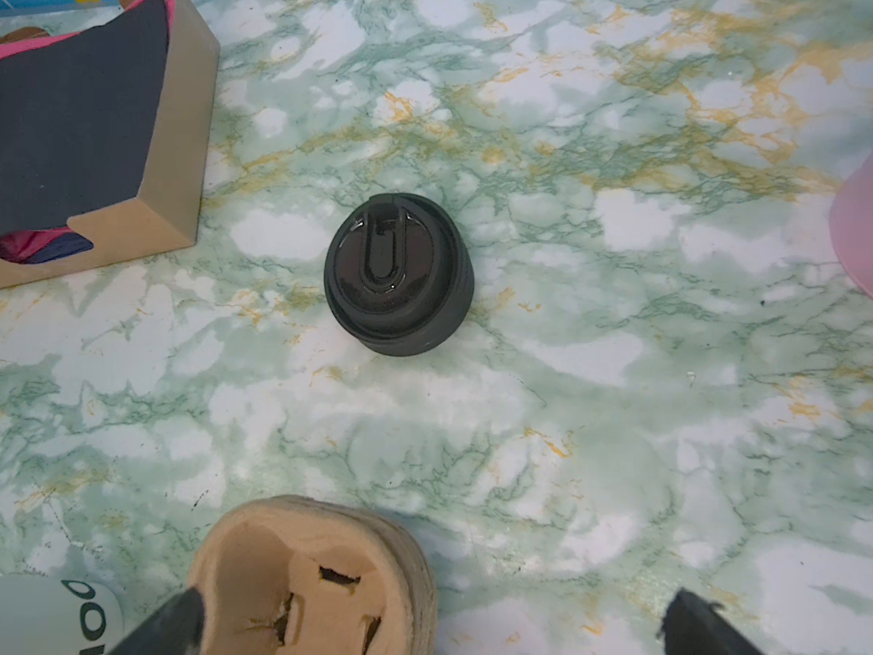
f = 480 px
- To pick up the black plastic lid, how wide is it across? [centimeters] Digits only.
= 8.9
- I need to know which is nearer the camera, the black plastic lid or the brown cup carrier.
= brown cup carrier
